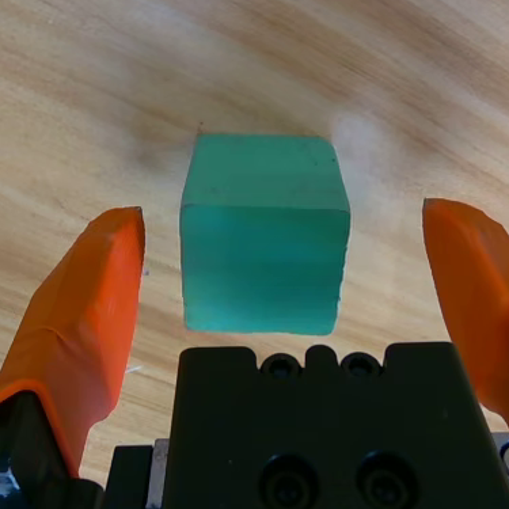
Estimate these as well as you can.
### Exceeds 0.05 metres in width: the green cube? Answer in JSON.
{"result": false}

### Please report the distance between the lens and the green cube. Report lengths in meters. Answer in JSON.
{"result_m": 0.126}

